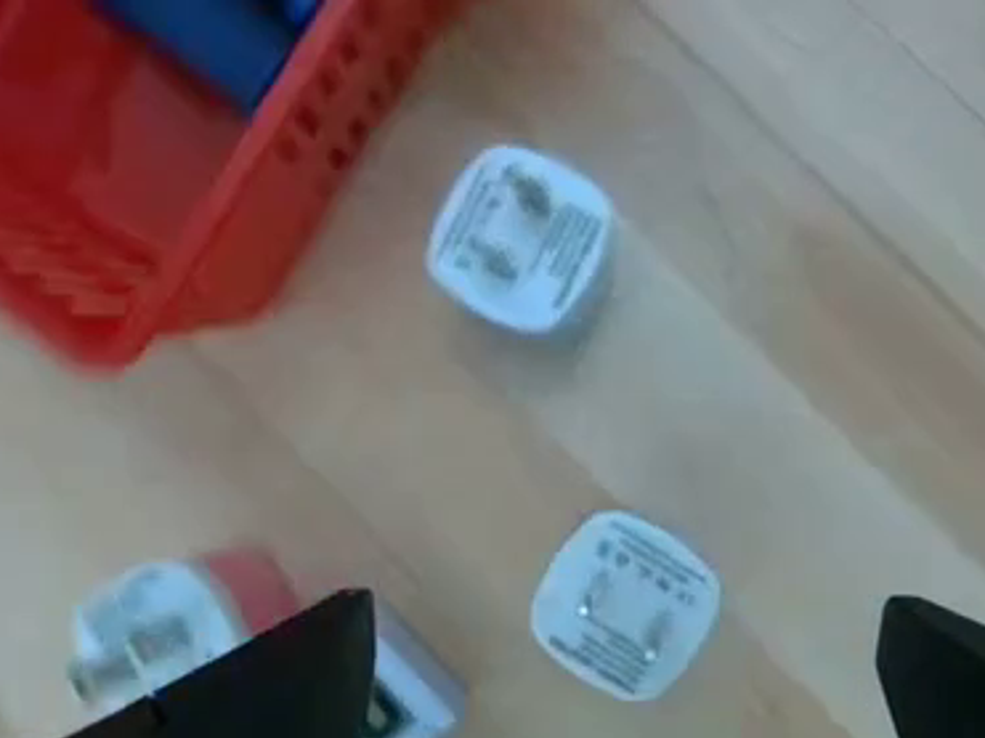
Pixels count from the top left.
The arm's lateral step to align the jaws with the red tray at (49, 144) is 4.9 in left.
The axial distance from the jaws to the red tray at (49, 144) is 4.5 in.
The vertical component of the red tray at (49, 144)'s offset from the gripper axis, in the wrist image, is 2.4 in up.
